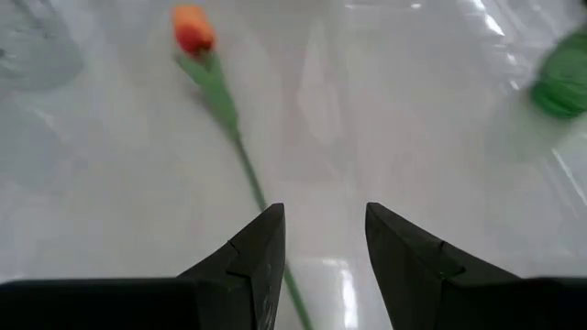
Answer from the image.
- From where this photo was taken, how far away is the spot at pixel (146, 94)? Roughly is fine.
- 26 cm
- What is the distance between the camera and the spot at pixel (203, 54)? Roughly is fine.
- 27 cm
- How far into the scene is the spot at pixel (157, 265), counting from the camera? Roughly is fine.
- 19 cm
